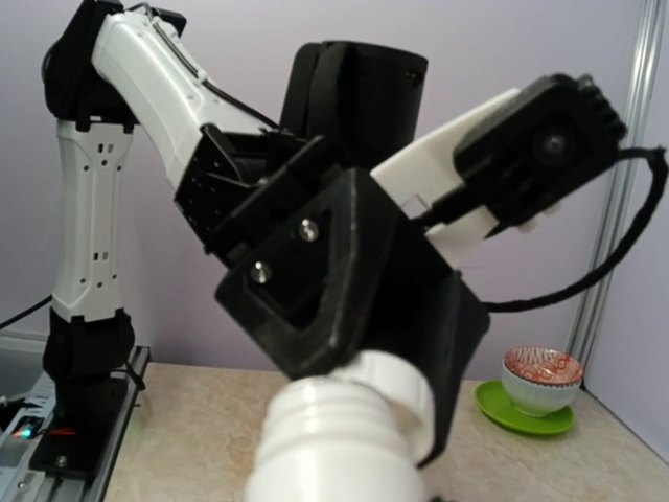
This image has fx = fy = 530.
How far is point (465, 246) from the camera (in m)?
0.20
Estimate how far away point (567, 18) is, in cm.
75.8
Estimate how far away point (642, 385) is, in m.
0.75
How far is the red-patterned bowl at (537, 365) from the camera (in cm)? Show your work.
Physical size ≈ 11.9 cm
Opposite edges: (504, 358), (583, 374)
Size in pixels = √((583 - 504)² + (374 - 358)²) = 81 px
Distance from the camera = focal length · physical size / size in pixels = 530 · 11.9 / 81 = 77.9 cm
